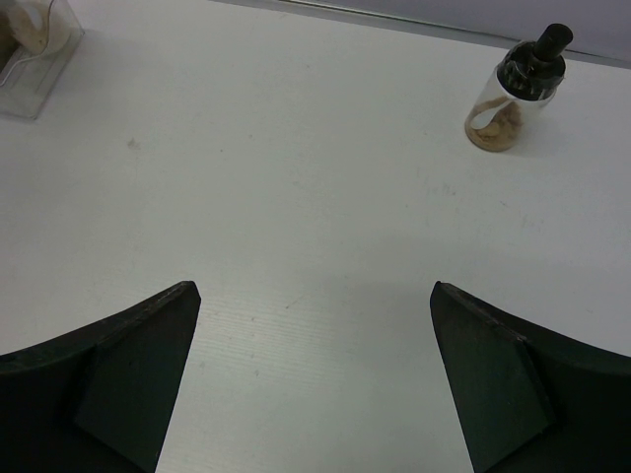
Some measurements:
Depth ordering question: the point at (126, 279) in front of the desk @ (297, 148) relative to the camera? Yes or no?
Yes
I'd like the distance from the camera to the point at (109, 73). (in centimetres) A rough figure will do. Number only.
50
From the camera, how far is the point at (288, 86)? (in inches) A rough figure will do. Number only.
19
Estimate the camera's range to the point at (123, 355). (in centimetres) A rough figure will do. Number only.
9
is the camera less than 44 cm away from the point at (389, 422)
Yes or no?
Yes
